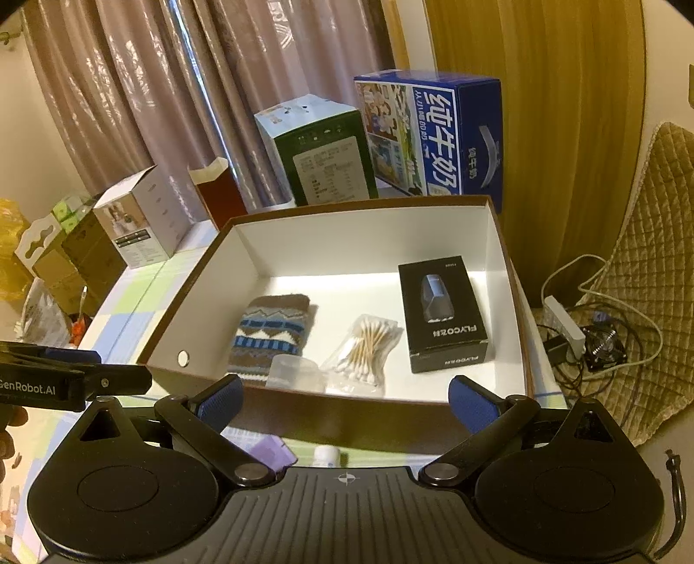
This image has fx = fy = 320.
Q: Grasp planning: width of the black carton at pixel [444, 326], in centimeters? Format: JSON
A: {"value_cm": 7.7}
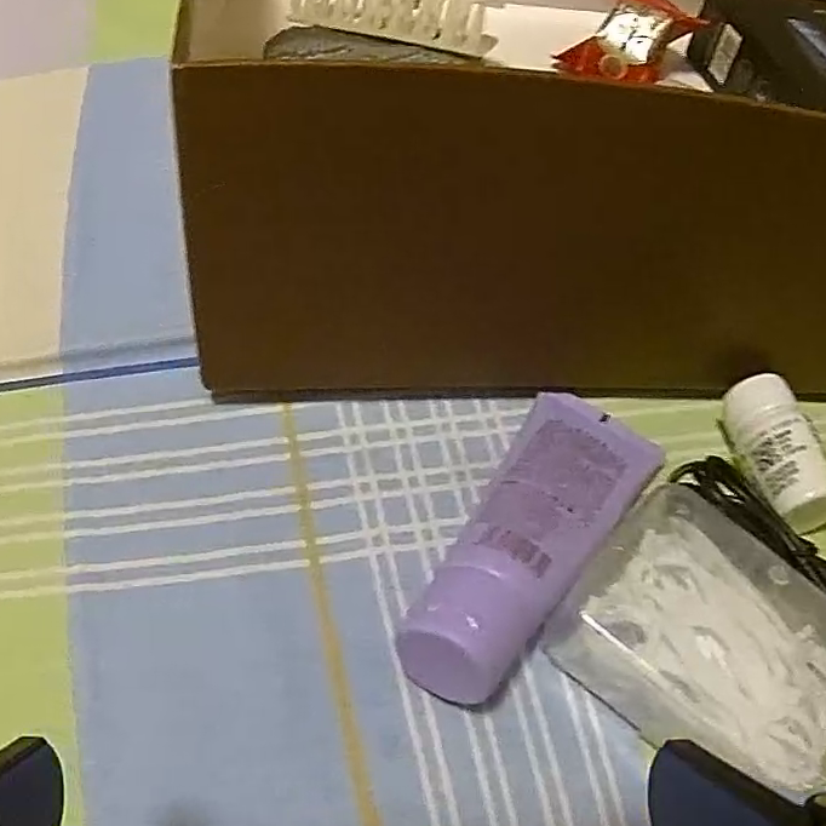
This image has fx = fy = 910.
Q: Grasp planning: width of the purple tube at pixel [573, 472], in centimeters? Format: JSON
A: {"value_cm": 3.1}
